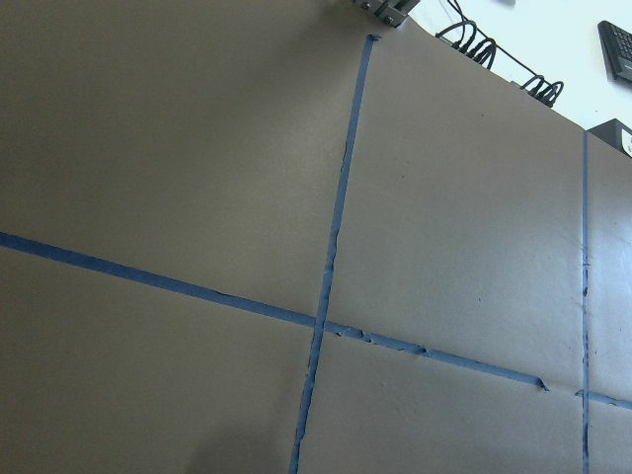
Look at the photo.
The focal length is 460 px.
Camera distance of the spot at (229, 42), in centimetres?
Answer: 45.0 centimetres
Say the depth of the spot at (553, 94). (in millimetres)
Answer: 759 millimetres
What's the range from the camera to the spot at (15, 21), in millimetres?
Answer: 362 millimetres
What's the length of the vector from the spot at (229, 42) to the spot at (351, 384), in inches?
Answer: 13.8 inches
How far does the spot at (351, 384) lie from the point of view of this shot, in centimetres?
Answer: 43.2 centimetres
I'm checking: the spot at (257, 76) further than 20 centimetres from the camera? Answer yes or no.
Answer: yes
